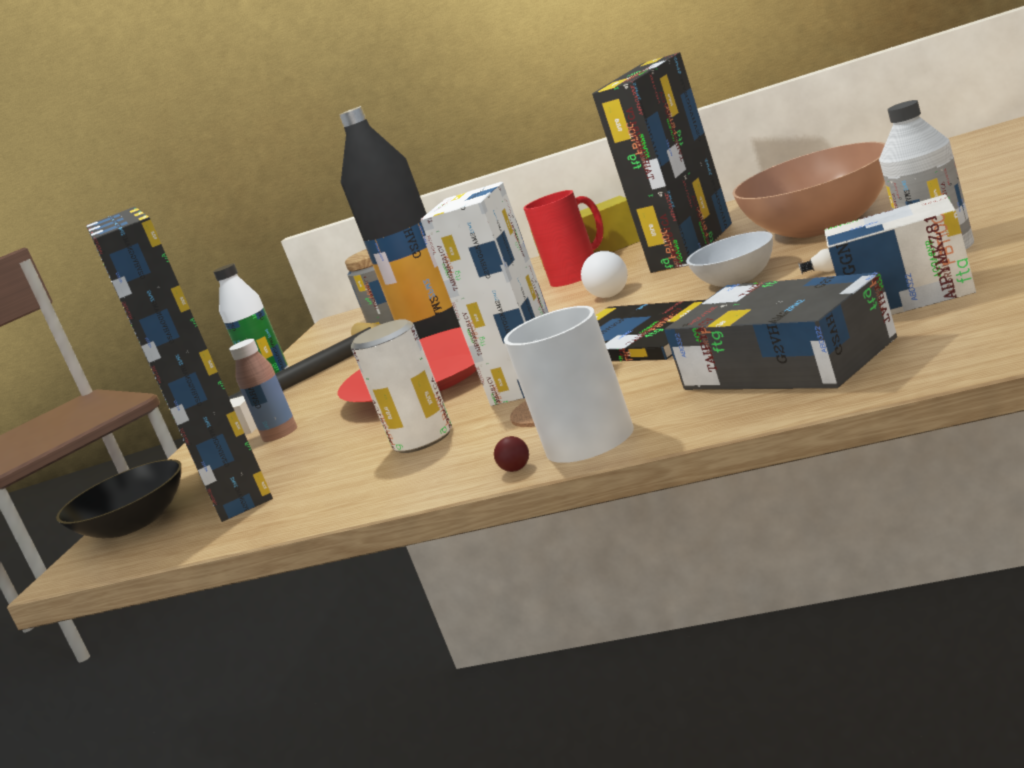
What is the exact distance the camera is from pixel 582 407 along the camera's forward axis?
3.671 feet

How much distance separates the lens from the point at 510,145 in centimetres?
405.1

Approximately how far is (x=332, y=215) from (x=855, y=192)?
286.7 cm

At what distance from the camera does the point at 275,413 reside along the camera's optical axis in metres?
1.517

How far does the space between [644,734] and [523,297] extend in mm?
852

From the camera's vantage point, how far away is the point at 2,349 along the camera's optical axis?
4394mm

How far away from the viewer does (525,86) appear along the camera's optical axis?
3.989 meters

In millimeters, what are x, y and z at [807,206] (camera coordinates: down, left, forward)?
(-202, -336, 1484)

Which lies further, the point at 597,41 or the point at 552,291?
the point at 597,41

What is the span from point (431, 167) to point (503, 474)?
9.942 feet

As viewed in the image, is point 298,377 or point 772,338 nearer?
point 772,338

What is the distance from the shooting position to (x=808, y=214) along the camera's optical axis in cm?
149.2

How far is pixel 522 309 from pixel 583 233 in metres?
0.438

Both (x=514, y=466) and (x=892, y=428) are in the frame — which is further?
(x=514, y=466)

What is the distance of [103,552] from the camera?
135.3 centimetres

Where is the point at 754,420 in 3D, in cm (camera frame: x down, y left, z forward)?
(3.0, -20.1, 108.4)

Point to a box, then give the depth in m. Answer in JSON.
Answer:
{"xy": [663, 161], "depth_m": 1.588}

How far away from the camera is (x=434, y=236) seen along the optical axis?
1306 mm

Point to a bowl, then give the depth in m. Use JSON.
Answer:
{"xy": [736, 266], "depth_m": 1.433}
